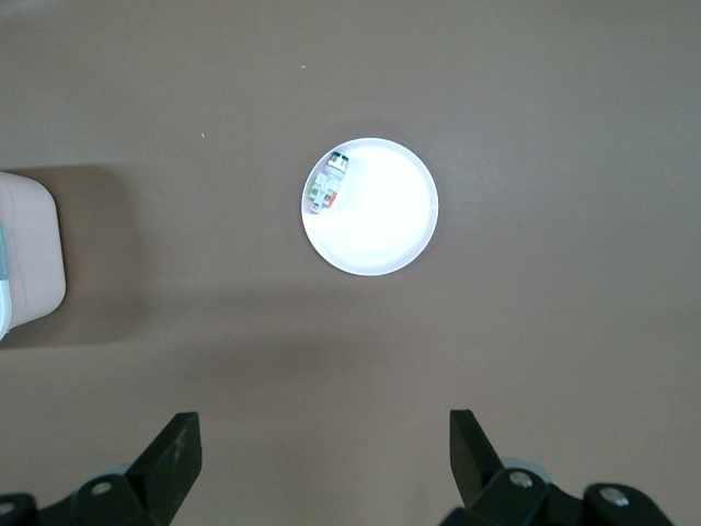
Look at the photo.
For a two-finger grasp, how wide is the plate at <378, 225> (m)? Answer in JSON.
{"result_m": 0.18}
Find the depth of the plate at <378, 225>. Measure in m. Answer in JSON.
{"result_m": 0.59}
